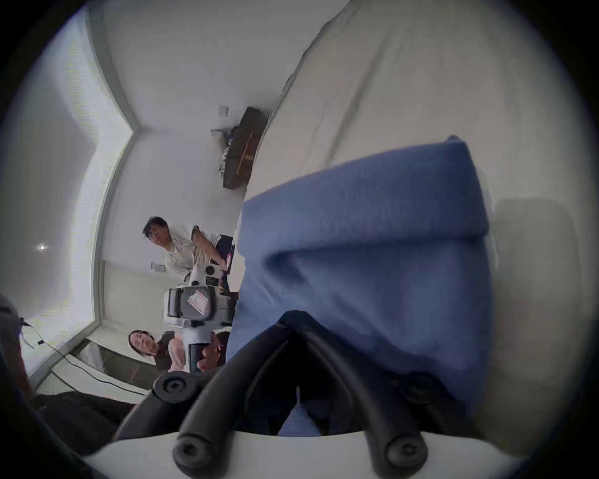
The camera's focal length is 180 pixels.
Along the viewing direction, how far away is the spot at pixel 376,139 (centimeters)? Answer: 10.9 centimeters
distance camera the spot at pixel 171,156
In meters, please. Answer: 1.859 meters
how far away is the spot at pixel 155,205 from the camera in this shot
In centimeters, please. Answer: 184.8 centimeters
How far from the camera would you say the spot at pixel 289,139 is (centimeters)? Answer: 36.1 centimeters
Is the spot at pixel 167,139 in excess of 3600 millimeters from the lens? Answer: no
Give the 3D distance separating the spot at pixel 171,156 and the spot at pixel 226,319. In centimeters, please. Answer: 264.8 centimeters
